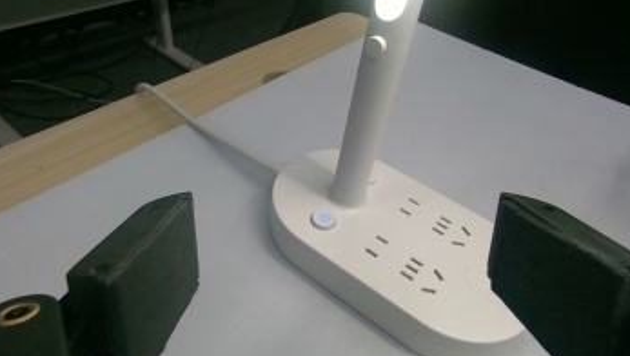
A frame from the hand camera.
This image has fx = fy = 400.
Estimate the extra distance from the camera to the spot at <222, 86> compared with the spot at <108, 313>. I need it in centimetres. 38.3 cm
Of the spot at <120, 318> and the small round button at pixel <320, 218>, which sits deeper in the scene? the small round button at pixel <320, 218>
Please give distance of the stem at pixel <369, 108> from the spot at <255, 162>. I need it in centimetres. 12.9 cm
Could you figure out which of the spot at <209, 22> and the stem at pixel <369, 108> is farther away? the spot at <209, 22>
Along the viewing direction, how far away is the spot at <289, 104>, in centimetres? 39.7 cm
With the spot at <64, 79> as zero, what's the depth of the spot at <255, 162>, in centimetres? -133.7 cm
